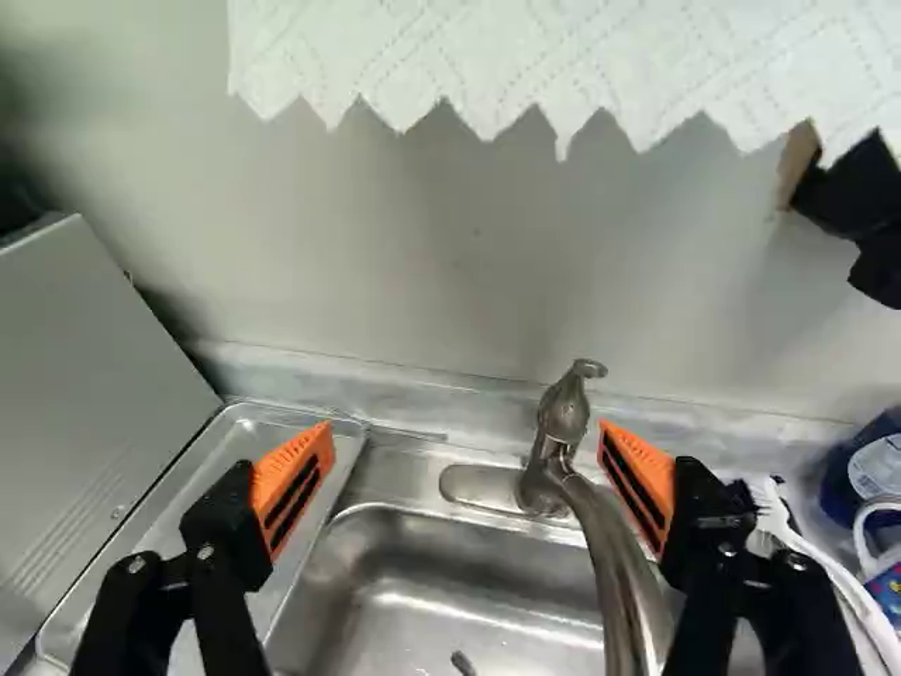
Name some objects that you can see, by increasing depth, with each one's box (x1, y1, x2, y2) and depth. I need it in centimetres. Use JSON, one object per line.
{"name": "metal faucet", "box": [441, 359, 673, 676], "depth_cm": 18.3}
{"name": "metal tray", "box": [35, 401, 366, 675], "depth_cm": 51.2}
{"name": "stainless steel sink", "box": [267, 506, 603, 676], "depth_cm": 51.4}

